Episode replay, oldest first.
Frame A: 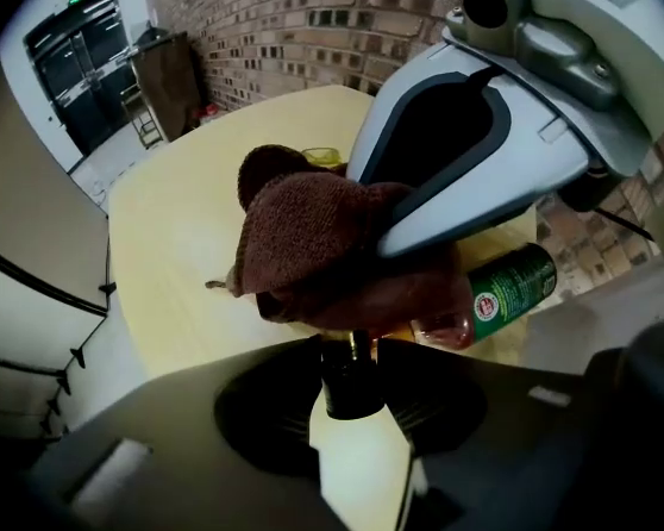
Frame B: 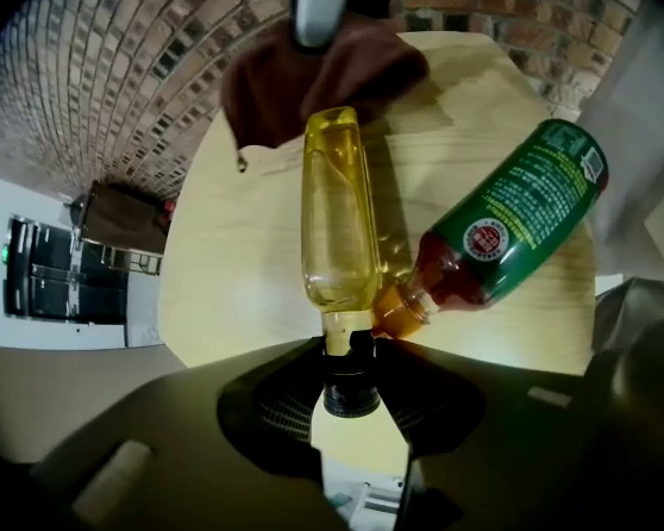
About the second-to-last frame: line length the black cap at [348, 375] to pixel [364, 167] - 111 millimetres
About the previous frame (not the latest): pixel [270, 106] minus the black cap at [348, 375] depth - 219 millimetres
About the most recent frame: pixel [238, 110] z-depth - 96 millimetres
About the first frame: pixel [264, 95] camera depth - 638 millimetres
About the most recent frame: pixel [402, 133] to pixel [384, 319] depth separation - 36 millimetres
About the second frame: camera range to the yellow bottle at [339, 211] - 96 millimetres
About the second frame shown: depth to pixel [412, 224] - 129 millimetres
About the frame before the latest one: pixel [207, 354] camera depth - 124 millimetres
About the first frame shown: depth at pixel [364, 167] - 96 millimetres
